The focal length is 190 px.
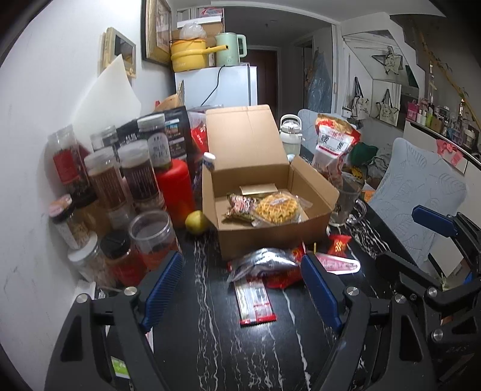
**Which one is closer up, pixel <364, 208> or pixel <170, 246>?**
pixel <170, 246>

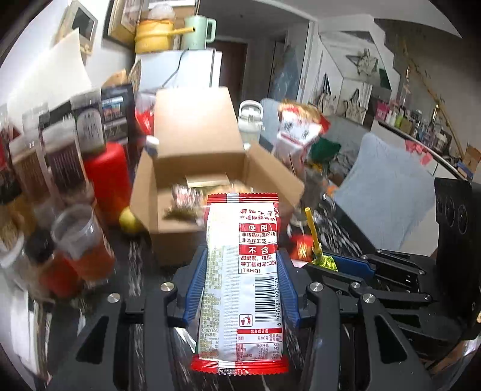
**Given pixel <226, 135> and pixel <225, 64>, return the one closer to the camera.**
pixel <226, 135>

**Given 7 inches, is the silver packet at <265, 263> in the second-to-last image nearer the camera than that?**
No.

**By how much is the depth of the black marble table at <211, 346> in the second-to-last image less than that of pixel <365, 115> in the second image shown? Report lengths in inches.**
71.0

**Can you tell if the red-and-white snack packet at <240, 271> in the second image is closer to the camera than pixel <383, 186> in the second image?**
Yes.

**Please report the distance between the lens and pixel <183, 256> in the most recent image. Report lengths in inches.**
10.6

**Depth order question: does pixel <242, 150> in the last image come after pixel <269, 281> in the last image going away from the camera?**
Yes.

